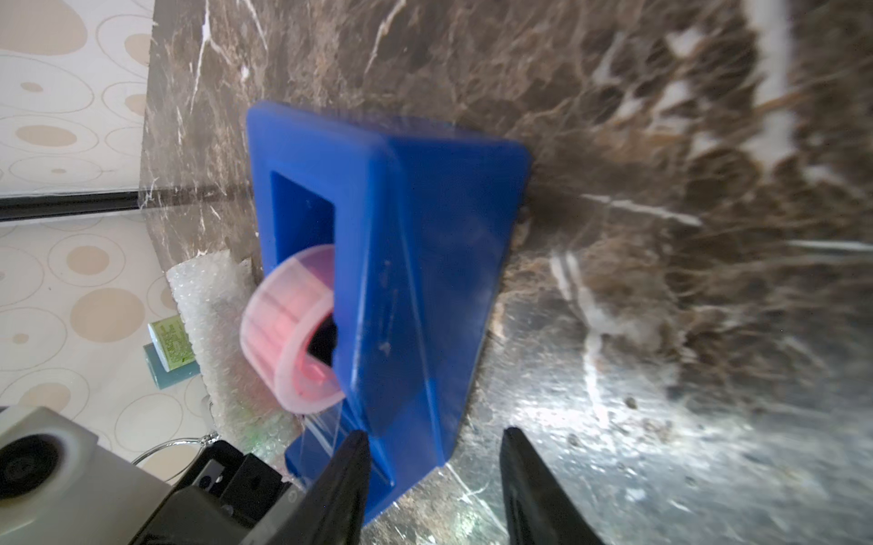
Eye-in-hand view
fingertip distance (the bubble wrap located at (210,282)) = 0.263 meters.
